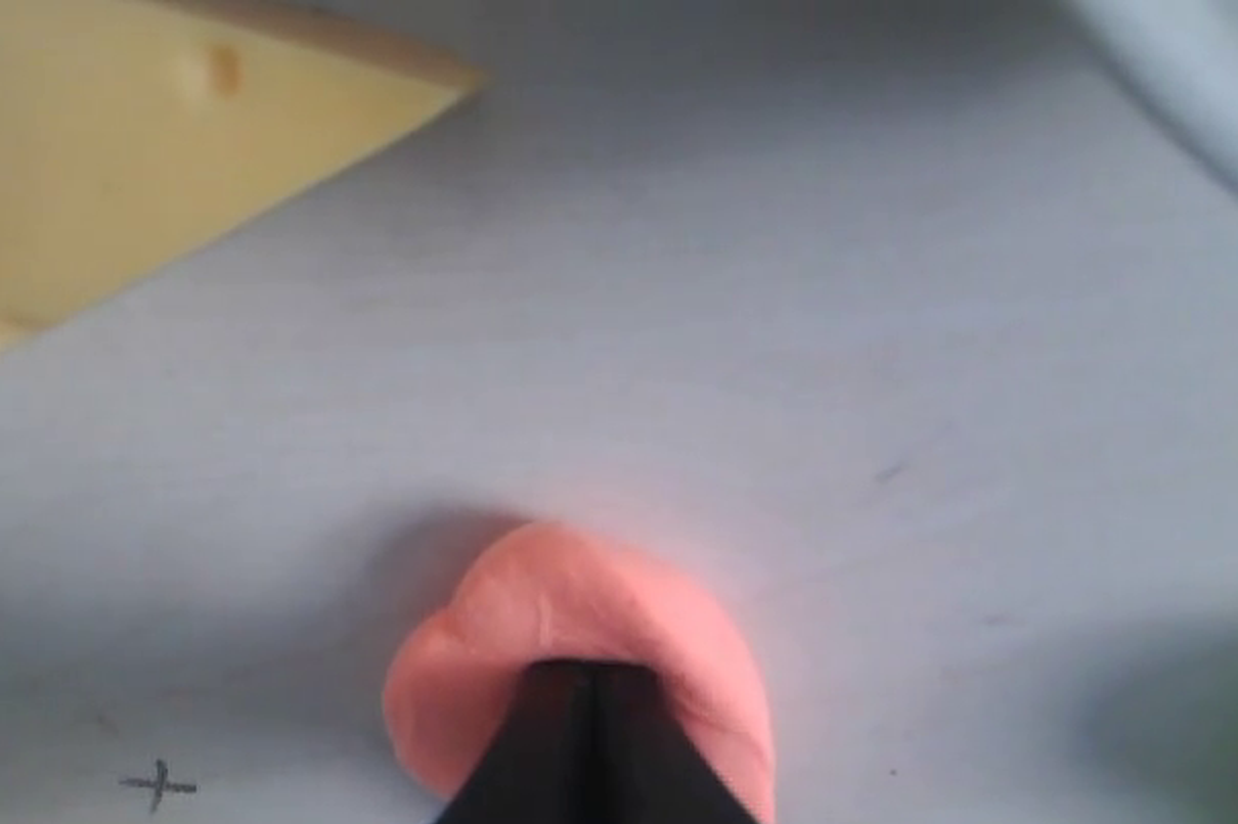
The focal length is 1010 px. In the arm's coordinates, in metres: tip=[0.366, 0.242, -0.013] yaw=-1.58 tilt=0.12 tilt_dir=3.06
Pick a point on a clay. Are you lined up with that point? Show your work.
Clay: pixel (485, 667)
Where the gripper would land: (593, 662)
Error right in the picture ≈ -0.013 m
Error up in the picture ≈ 0.008 m
Picture right, in the arm's axes = (cos(yaw), sin(yaw)) = (cos(-1.58), sin(-1.58)) = (-0.009, -1.000)
Picture up, in the arm's axes = (-sin(yaw), cos(yaw)) = (1.000, -0.009)
Move = error right × picture right + error up × picture up = -0.013 × (-0.009, -1.000) + 0.008 × (1.000, -0.009) = (0.008, 0.013) m
Target = tip + move = (0.366, 0.242) + (0.008, 0.013) = (0.374, 0.255) m
Length of the move = √(0.008² + 0.013²) = 0.015 m
Lined up (within 0.02 m)? 0.015 < 0.02, so yes
